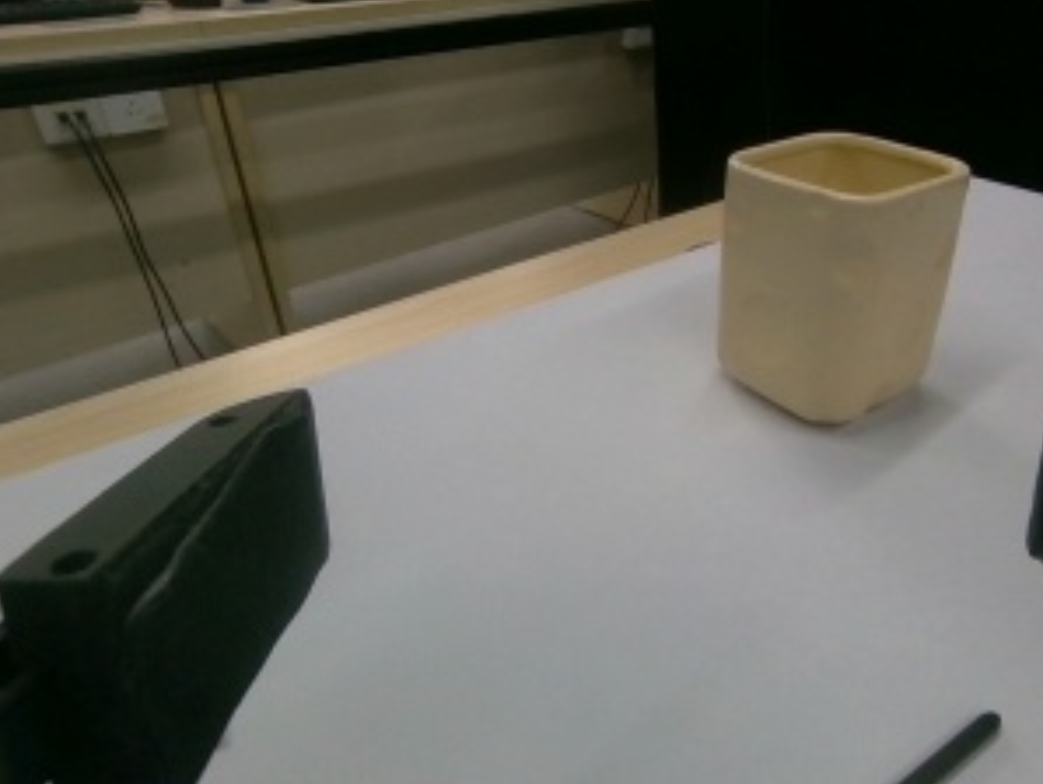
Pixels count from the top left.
The width across the cream square ceramic cup near 841,201 works out to 9.9 centimeters.
